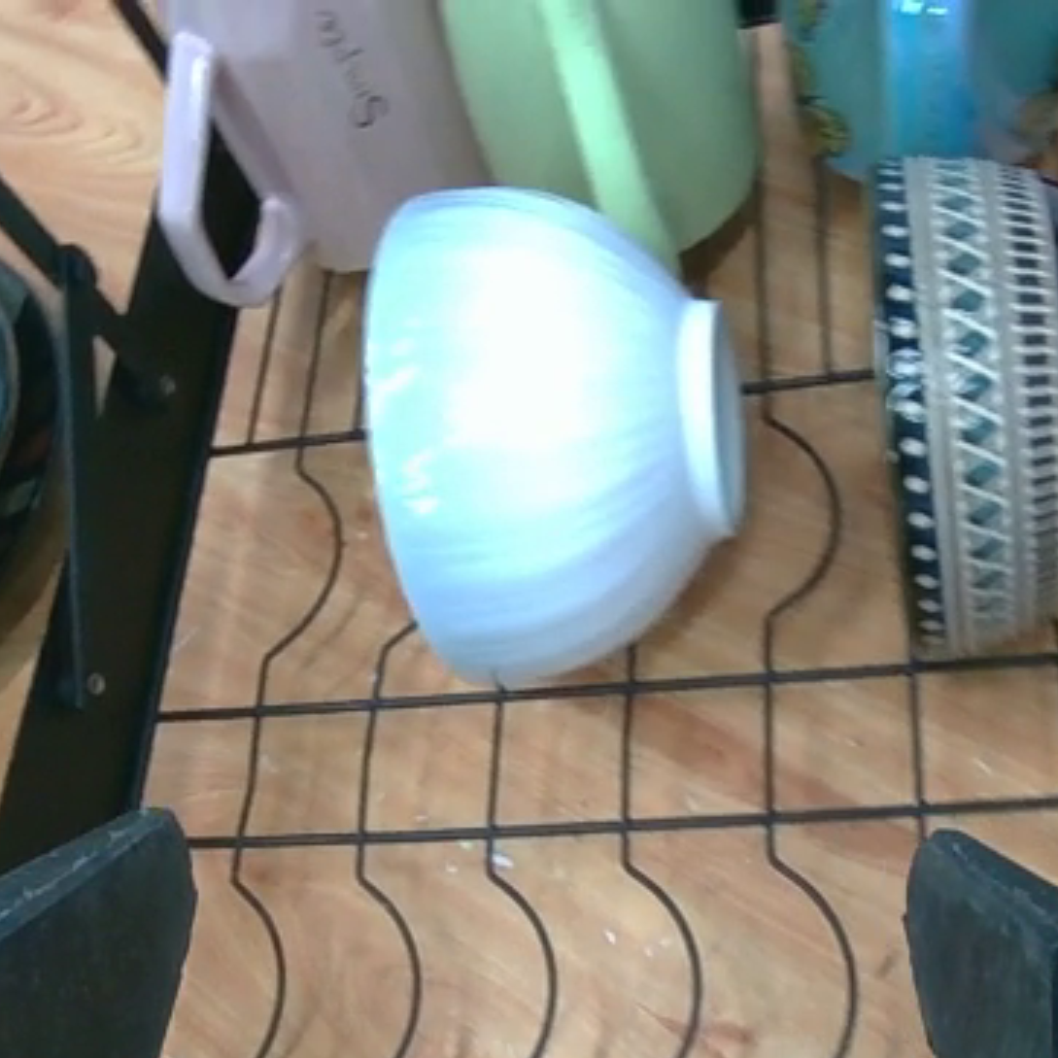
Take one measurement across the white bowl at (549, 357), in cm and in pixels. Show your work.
Physical size ≈ 10.4 cm
Opposite edges: (553, 196), (553, 674)
Size in the image = 674 − 196 = 478 px
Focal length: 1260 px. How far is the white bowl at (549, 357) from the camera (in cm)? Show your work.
Distance = focal length × physical size / size in the image = 1260 × 10.4 / 478 = 27.4 cm
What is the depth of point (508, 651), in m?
0.279
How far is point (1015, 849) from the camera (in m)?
0.302
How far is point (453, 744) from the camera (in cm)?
35.5
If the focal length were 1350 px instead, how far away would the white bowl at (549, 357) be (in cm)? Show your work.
Distance = focal length × physical size / size in the image = 1350 × 10.4 / 478 = 29.4 cm
